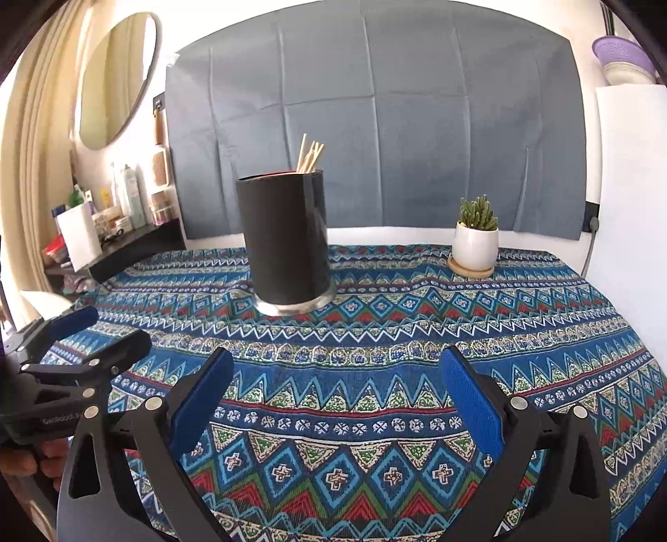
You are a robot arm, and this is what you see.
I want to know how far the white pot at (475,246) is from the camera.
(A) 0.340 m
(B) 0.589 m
A
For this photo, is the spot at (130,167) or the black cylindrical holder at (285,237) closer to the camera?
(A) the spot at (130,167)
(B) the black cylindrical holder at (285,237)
B
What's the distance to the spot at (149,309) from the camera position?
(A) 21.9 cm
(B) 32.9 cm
B
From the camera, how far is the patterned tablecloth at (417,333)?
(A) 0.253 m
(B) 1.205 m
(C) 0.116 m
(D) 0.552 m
A
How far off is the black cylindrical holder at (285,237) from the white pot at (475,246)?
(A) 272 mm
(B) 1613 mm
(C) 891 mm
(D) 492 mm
A
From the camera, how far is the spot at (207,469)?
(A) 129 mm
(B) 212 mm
A
